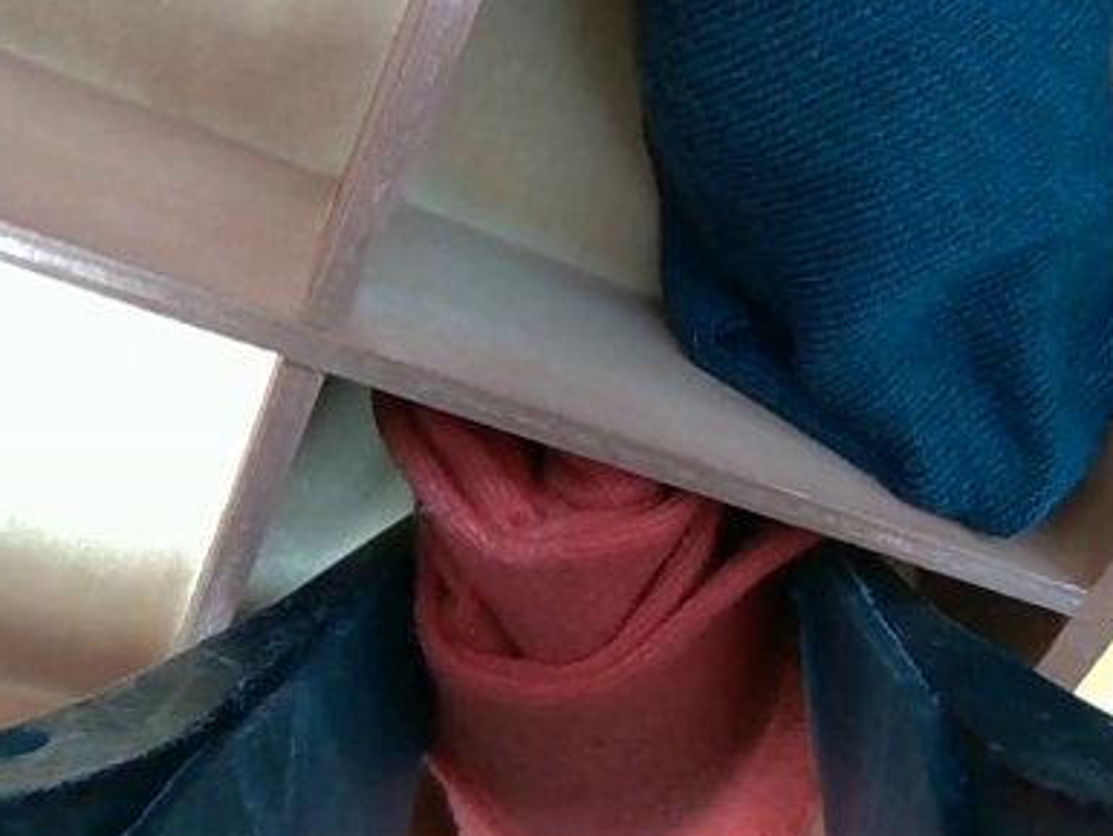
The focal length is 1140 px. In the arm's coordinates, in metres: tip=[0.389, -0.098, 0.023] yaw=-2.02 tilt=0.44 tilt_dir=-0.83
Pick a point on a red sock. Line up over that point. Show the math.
Red sock: pixel (620, 759)
Going straight down, the gripper lands at: (618, 546)
Offset right in the picture: about -0.005 m
Offset up in the picture: about -0.007 m
Picture right, in the arm's axes = (cos(yaw), sin(yaw)) = (cos(-2.02), sin(-2.02)) = (-0.434, -0.901)
Picture up, in the arm's axes = (-sin(yaw), cos(yaw)) = (0.901, -0.434)
Move = offset right * picture right + offset up * picture up = -0.005 * (-0.434, -0.901) + (-0.007) * (0.901, -0.434) = (-0.004, 0.008) m
New position = tip + move = (0.389, -0.098) + (-0.004, 0.008) = (0.385, -0.090) m
Length of the move = sqrt((-0.004)^2 + 0.008^2) = 0.009 m
Lined up to begin with (within 0.02 m)? 0.009 < 0.02, so yes
